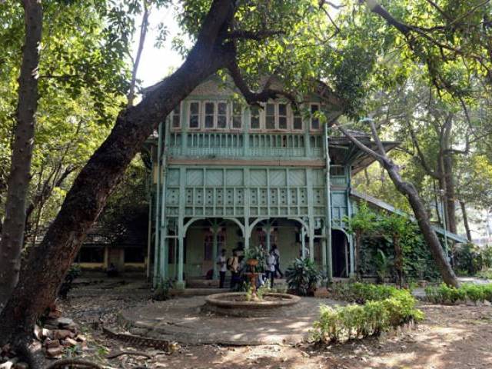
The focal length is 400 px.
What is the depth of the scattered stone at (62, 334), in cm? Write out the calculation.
Edge pixels: (53, 334), (74, 334)
True size ≈ 33.5 cm
Apparent size = 74 - 53 = 21 px
Depth = focal length × true size / apparent size = 400 × 33.5 / 21 = 638.1 cm
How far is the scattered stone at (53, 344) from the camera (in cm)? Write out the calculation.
Edge pixels: (45, 345), (59, 343)
True size ≈ 20.5 cm
Apparent size = √((59 - 45)² + (345 - 343)²) = 14 px
Depth = focal length × true size / apparent size = 400 × 20.5 / 14 = 585.7 cm
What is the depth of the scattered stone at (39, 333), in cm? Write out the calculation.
Edge pixels: (37, 323), (37, 340)
True size ≈ 24.1 cm
Apparent size = 340 - 323 = 17 px
Depth = focal length × true size / apparent size = 400 × 24.1 / 17 = 567.1 cm
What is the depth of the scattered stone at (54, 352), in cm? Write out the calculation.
Edge pixels: (46, 353), (63, 351)
True size ≈ 23.1 cm
Apparent size = √((63 - 46)² + (353 - 351)²) = 17 px
Depth = focal length × true size / apparent size = 400 × 23.1 / 17 = 543.5 cm
